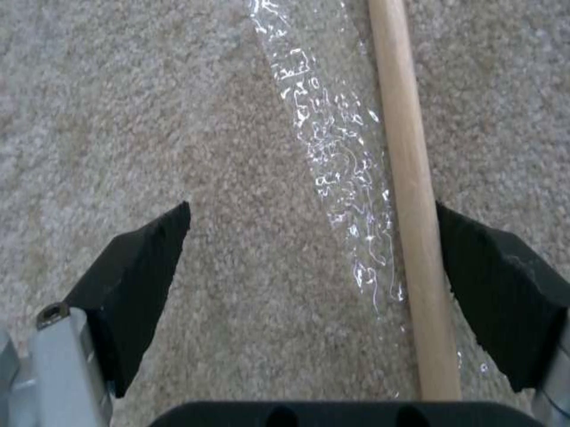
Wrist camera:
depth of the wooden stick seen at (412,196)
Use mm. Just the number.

113

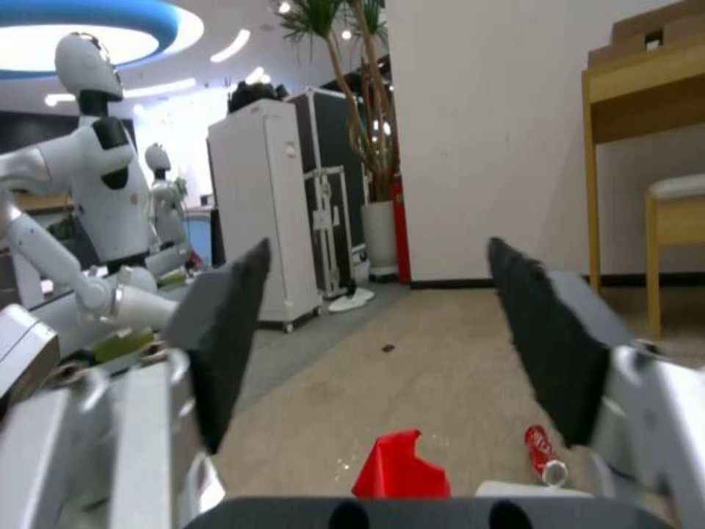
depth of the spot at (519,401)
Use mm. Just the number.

1097

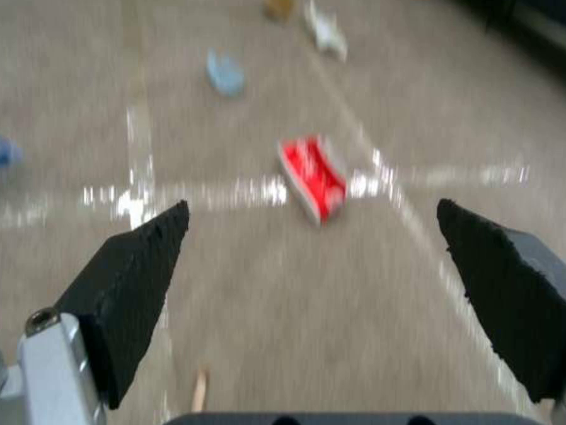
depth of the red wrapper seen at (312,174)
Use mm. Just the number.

644

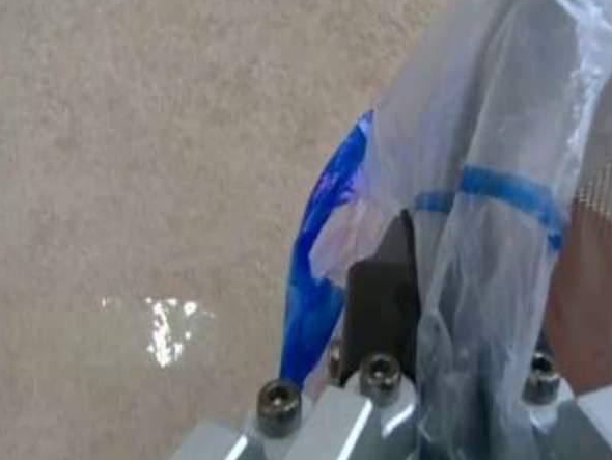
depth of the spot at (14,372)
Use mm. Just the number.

410

